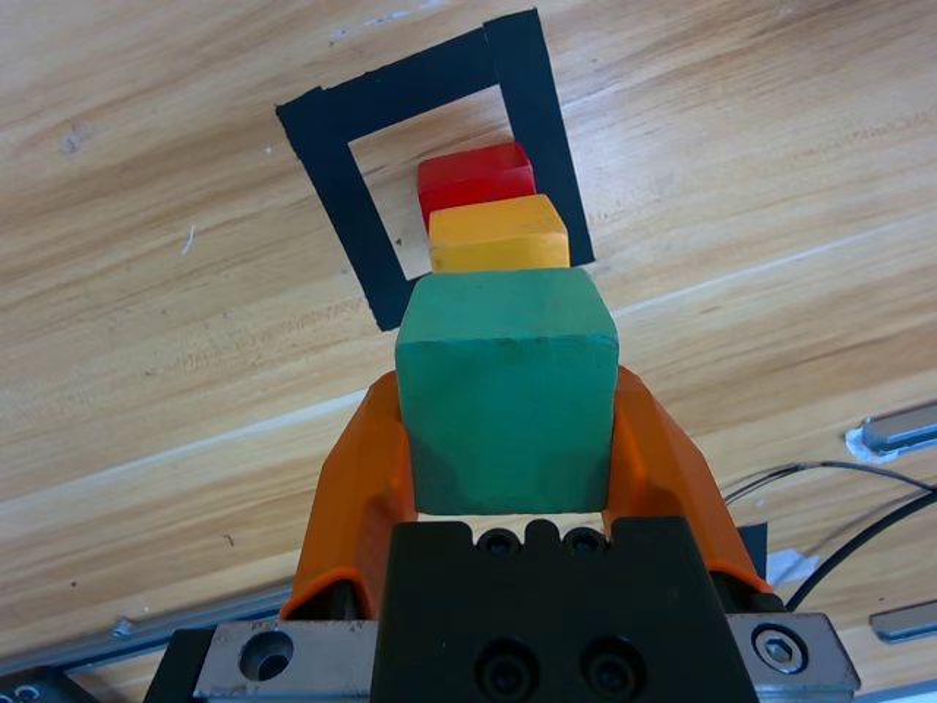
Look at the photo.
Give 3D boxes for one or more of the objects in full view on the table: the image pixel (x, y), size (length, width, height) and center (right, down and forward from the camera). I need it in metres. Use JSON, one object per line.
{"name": "red cube", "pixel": [504, 170], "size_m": [0.039, 0.012, 0.042], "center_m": [0.002, -0.066, 0.213]}

